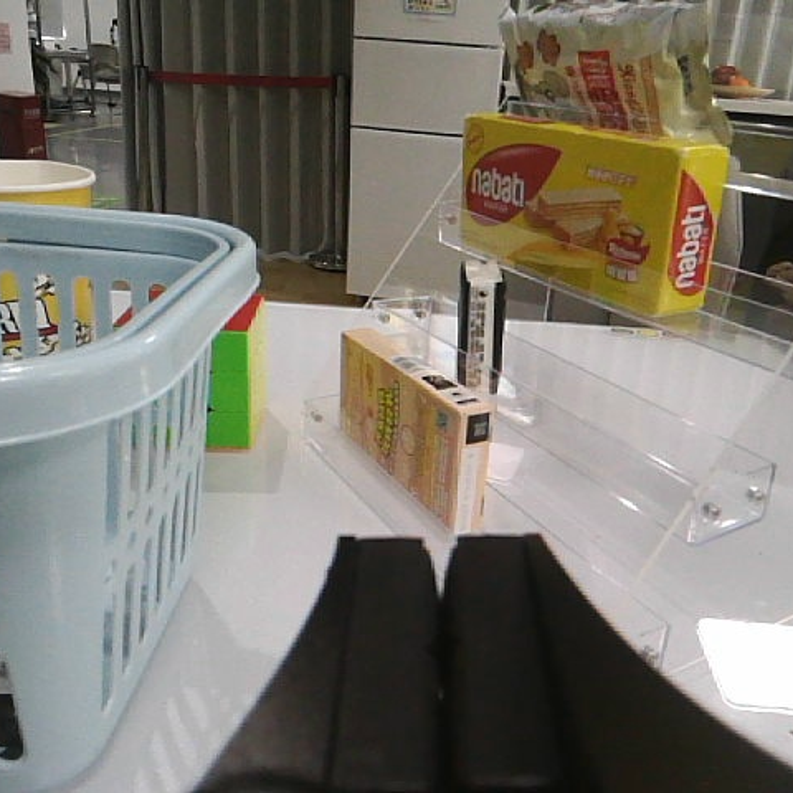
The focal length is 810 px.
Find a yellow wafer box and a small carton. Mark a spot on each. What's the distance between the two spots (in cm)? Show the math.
Yellow wafer box: at (608, 213), depth ≈ 45.6 cm
Small carton: at (422, 425), depth ≈ 48.9 cm
Gap across the image ≈ 16.0 cm
Depth gap = 48.9 − 45.6 = 3.3 cm
Straight-line distance = √(gap across the image² + depth gap²) = √(16.0² + 3.3²) = 16.3 cm
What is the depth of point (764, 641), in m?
0.420
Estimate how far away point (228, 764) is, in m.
0.069
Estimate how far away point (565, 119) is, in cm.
53.8
